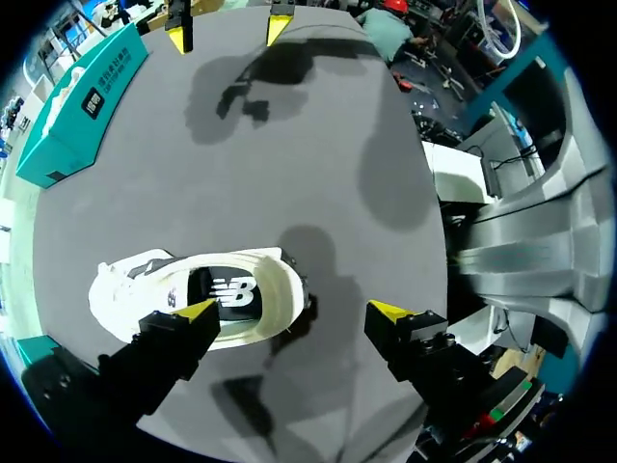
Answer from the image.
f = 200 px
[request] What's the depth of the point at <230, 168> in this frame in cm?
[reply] 24.7 centimeters
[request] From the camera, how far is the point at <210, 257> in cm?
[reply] 15.1 centimeters
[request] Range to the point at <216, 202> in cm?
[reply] 23.8 centimeters
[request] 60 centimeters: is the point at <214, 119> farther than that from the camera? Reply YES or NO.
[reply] NO
